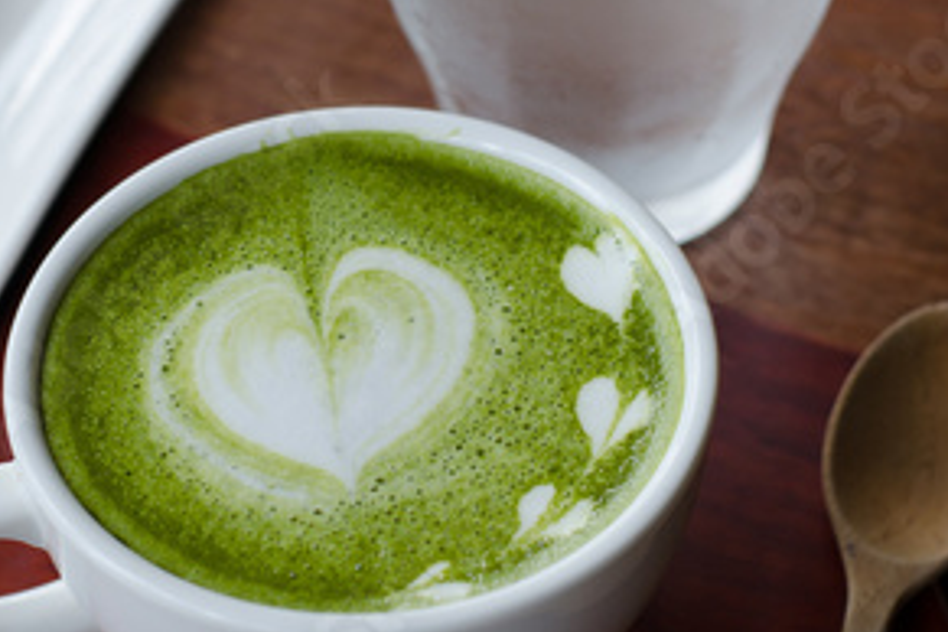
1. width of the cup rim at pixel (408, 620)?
The cup rim at pixel (408, 620): about 4 inches.
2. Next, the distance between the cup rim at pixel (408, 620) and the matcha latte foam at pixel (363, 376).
roughly 2 inches
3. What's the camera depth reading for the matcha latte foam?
It's 17 inches away.
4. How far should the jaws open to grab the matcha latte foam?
4 inches or so.
